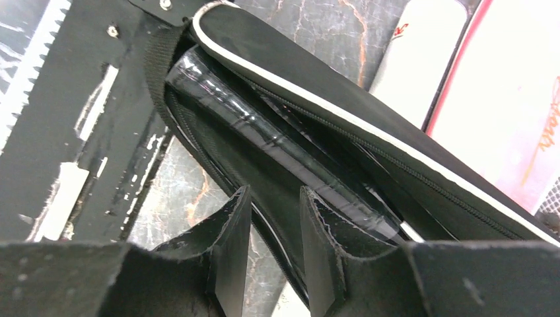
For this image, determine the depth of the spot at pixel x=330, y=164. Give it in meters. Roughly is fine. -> 0.19 metres
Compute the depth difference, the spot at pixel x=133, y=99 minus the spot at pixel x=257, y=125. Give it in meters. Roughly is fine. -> 0.10 metres
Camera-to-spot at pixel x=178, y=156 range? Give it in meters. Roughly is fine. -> 0.28 metres
